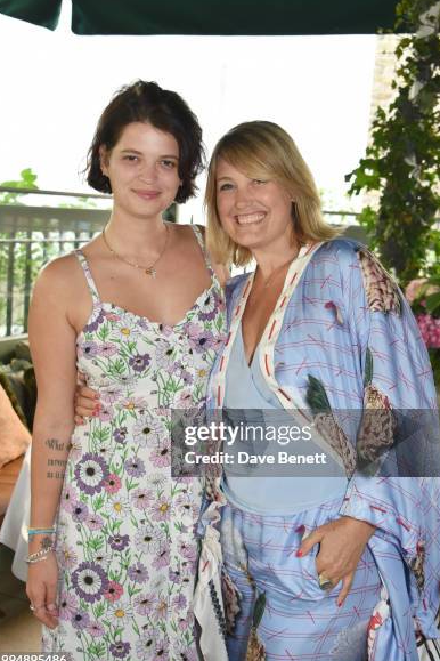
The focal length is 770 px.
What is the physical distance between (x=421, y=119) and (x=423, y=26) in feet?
1.37

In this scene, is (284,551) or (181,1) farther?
(181,1)

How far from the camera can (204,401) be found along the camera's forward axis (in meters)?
1.66

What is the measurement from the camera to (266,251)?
5.66 feet

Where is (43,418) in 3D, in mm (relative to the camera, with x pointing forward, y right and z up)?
(1640, -376, -188)

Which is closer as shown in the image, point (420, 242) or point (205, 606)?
point (205, 606)

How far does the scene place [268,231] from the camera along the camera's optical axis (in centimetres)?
167

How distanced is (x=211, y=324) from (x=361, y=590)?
0.63m

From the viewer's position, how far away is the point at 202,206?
6.10 feet

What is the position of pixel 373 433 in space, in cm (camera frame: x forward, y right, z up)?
(151, 30, -20)

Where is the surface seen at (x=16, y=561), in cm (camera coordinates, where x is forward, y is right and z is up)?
(267, -71, -80)

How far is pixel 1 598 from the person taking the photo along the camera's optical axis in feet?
10.2

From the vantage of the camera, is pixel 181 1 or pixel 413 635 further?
pixel 181 1

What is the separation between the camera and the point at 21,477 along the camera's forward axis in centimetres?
267

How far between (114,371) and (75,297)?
0.57 ft

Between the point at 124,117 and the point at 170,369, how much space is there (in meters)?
0.54

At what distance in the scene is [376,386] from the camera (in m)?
1.49

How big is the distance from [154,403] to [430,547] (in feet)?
2.12

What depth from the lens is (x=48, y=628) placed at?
66.5 inches

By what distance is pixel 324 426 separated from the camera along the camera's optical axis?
5.04 feet

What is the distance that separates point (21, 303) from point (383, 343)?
3.03 meters
